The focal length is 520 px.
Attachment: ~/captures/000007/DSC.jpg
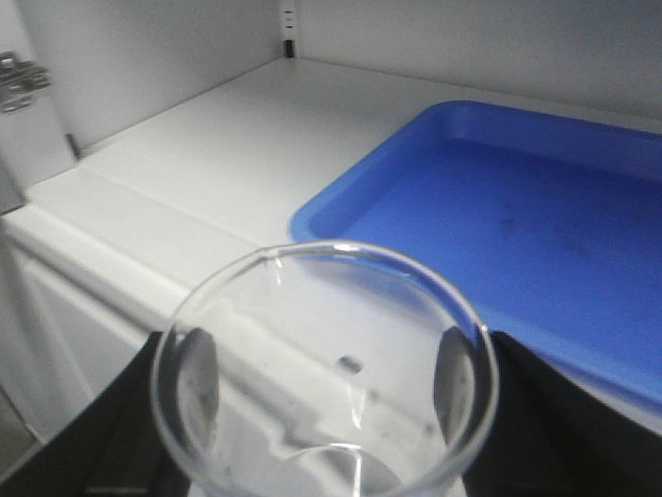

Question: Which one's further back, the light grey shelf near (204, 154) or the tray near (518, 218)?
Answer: light grey shelf

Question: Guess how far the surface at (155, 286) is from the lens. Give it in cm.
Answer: 37.8

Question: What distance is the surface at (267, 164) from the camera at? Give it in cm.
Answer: 49.5

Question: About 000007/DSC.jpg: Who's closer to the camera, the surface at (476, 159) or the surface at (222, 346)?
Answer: surface at (222, 346)

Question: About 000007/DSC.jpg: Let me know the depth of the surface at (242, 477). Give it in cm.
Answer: 10.5

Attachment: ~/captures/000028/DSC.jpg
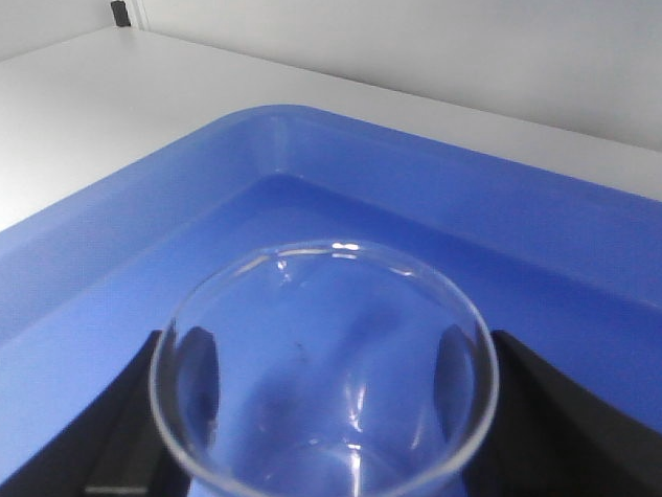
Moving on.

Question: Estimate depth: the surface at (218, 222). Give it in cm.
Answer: 24.9

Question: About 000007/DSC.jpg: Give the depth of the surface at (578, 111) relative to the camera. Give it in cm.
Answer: 53.6

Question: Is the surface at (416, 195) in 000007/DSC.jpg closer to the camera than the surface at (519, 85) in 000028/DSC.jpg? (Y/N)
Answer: N.

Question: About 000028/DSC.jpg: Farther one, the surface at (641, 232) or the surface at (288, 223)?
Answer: surface at (288, 223)

